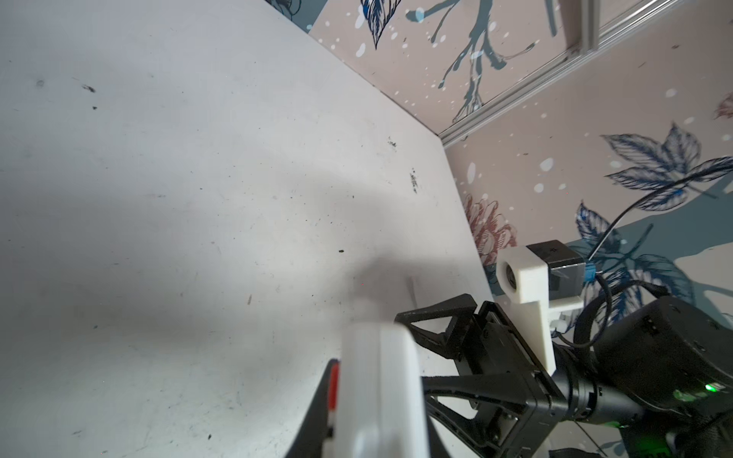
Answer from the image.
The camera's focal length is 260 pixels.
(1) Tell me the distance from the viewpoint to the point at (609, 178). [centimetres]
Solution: 61.2 centimetres
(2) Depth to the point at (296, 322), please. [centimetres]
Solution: 25.2 centimetres
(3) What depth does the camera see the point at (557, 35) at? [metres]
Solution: 0.631 metres
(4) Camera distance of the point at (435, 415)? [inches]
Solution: 7.5 inches
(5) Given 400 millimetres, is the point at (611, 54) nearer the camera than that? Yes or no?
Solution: No
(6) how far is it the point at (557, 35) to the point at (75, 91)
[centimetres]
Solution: 88.2 centimetres
